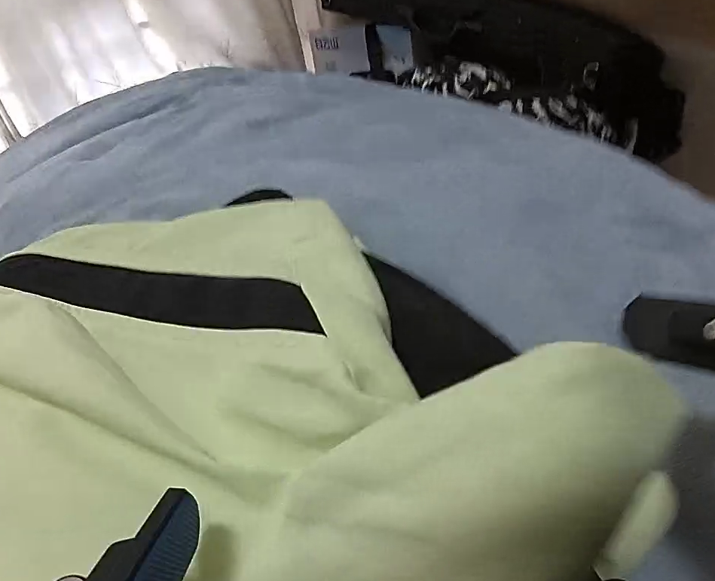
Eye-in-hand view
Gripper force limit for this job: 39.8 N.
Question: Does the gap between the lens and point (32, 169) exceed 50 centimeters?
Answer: Yes.

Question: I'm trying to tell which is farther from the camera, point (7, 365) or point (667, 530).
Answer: Point (7, 365) is further.

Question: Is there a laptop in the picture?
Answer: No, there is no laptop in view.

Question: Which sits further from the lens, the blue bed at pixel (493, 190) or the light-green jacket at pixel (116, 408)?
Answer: The blue bed, it's more distant.

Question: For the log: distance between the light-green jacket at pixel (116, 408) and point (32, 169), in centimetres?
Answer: The distance is about 68.6 centimeters.

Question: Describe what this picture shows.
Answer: A light-green garment with black parts lies on a grey-blue, cloth-covered surface, with dark gripper parts at the edges and a pale curtain and some dark items behind.

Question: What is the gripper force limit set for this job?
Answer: The gripper force limit is 39.8 N.

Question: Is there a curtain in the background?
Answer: Yes, a pale one.

